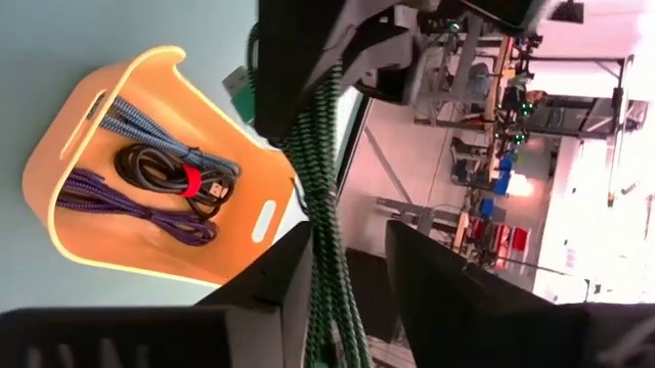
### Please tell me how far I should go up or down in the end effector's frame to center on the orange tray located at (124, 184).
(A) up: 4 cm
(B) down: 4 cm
B

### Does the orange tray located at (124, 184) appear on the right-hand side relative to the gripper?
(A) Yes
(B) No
B

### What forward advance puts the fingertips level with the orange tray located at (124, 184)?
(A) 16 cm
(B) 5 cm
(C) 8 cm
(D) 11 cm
A

